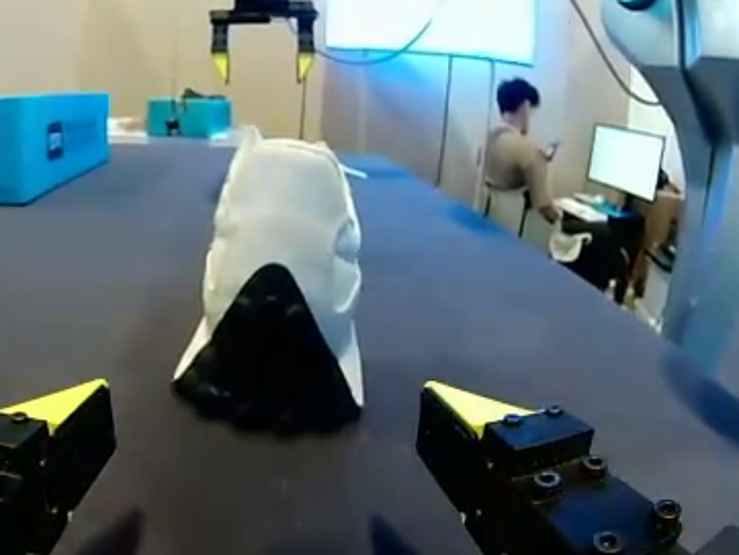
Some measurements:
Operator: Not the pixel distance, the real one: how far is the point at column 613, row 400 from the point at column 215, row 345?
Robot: 0.8 feet
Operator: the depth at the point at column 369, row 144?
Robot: 7.6 feet
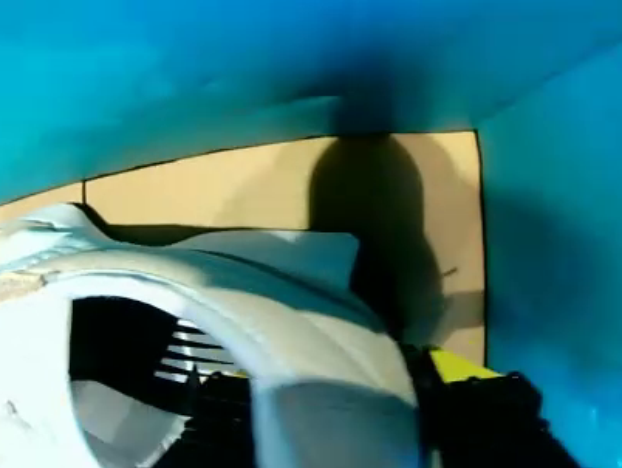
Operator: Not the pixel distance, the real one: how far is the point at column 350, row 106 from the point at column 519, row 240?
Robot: 0.3 feet
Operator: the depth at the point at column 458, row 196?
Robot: 0.5 feet
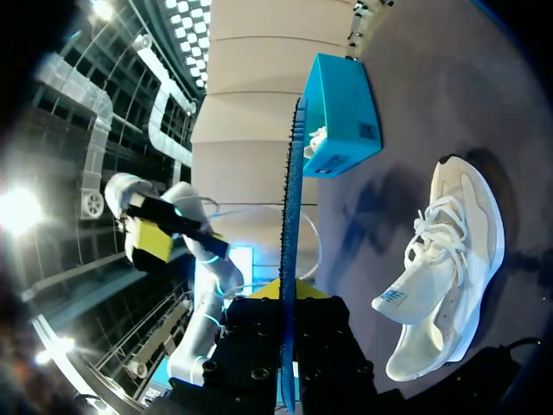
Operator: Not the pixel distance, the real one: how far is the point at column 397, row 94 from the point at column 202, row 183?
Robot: 6.3 feet
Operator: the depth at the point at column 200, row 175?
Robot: 5.8 feet
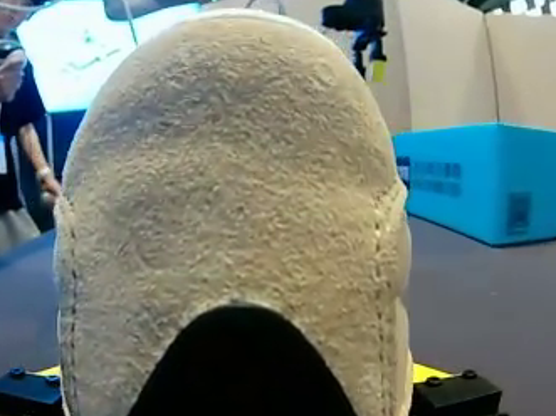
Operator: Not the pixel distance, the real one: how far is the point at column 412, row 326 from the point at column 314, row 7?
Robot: 6.5 feet
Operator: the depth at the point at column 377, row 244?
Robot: 0.2 feet
